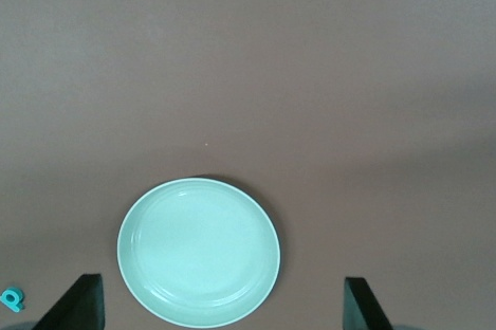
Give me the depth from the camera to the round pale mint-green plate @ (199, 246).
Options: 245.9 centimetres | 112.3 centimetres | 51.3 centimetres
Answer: 51.3 centimetres
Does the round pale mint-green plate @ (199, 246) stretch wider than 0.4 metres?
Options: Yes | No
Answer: No
